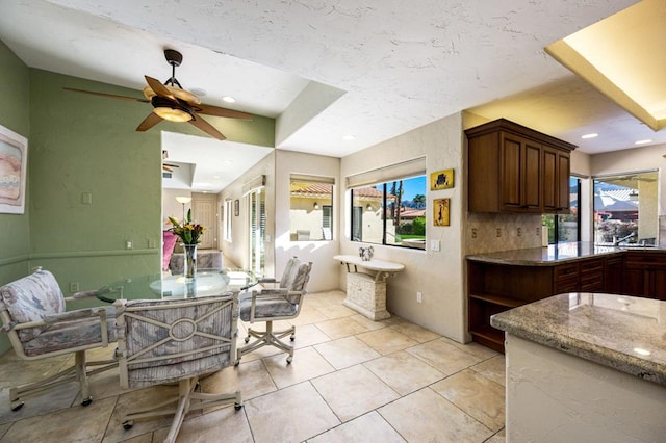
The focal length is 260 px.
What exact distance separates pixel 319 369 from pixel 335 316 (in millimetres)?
1275

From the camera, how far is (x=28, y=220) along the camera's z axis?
2828 millimetres

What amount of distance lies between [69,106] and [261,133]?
7.33ft

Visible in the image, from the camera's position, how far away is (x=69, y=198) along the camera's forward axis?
3.02m

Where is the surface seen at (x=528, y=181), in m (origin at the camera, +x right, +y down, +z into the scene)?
(2.18, -0.45, 2.91)

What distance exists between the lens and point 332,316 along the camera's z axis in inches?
141

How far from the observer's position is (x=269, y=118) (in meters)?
4.25

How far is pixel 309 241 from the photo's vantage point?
468 centimetres

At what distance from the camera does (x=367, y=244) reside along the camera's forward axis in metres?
4.34

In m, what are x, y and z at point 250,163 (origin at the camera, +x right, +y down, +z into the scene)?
(-1.74, -1.22, 5.49)

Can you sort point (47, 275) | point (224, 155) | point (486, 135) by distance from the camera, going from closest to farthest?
point (47, 275) < point (486, 135) < point (224, 155)

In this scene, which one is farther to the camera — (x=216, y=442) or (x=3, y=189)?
(x=3, y=189)

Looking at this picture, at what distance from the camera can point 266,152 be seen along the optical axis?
4531mm

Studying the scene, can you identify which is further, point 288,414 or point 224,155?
point 224,155

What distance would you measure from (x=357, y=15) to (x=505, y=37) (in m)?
1.01

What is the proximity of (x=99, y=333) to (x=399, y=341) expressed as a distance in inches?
106

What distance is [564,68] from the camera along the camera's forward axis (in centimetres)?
205

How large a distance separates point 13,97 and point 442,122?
4.47 meters

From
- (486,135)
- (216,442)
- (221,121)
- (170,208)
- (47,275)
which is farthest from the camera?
(170,208)

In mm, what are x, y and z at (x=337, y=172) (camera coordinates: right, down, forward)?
(89, -936, 4934)

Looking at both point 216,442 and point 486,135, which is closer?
point 216,442

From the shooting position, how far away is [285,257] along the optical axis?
4422 millimetres

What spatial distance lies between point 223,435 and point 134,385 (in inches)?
24.2
